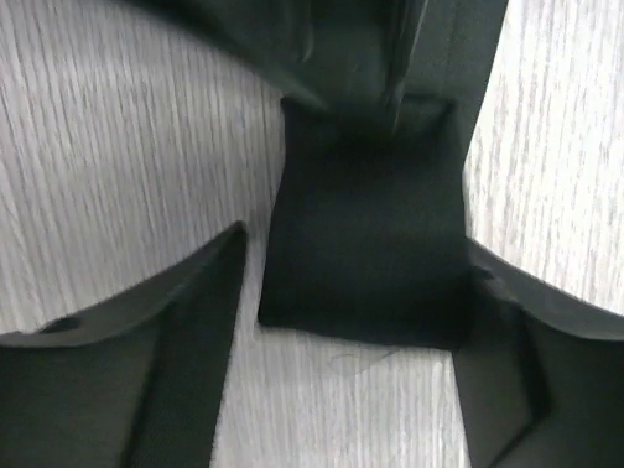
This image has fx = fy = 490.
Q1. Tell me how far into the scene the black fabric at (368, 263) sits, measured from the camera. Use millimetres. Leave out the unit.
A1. 118

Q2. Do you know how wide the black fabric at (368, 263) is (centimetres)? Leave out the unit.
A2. 4.8

